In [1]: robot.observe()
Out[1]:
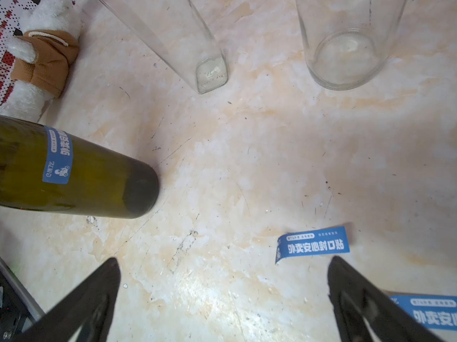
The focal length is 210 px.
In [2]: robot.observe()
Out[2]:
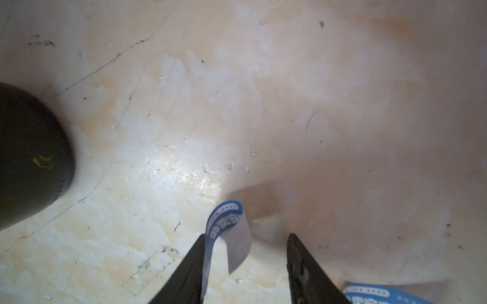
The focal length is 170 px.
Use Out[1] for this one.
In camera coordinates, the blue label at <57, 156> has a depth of 190 mm.
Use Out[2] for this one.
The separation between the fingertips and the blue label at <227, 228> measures 15 mm.
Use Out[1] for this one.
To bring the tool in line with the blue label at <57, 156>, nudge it left.
